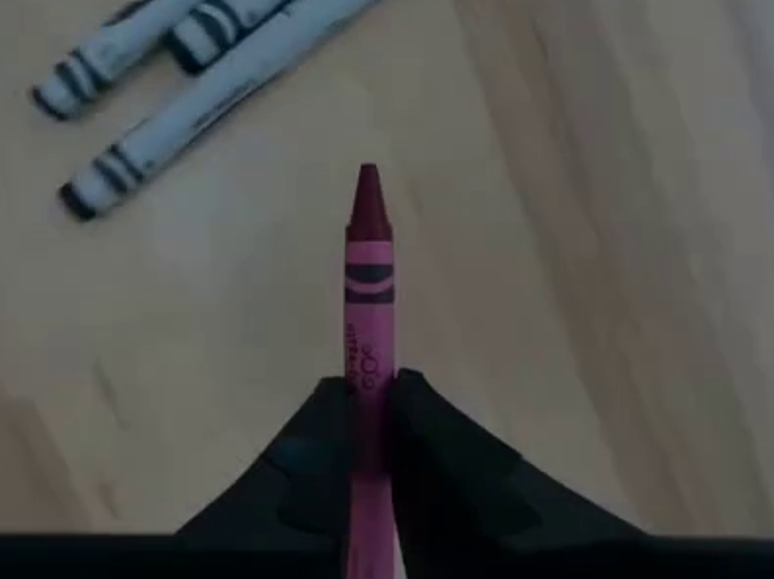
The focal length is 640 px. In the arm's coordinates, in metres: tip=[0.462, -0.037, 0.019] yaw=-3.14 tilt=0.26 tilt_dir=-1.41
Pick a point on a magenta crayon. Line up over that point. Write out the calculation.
Magenta crayon: at (369, 234)
Spot straight below the gripper: (362, 376)
Offset right in the picture ≈ -0.001 m
Offset up in the picture ≈ 0.029 m
Picture right, in the arm's axes = (cos(yaw), sin(yaw)) = (cos(-3.14), sin(-3.14)) = (-1.000, -0.002)
Picture up, in the arm's axes = (-sin(yaw), cos(yaw)) = (0.002, -1.000)
Move = offset right × picture right + offset up × picture up = -0.001 × (-1.000, -0.002) + 0.029 × (0.002, -1.000) = (0.001, -0.029) m
Goal = tip + move = (0.462, -0.037) + (0.001, -0.029) = (0.463, -0.066) m
Distance to move = √(0.001² + (-0.029)²) = 0.029 m
Lined up before moving (within 0.02 m)? 0.029 ≥ 0.02, so no
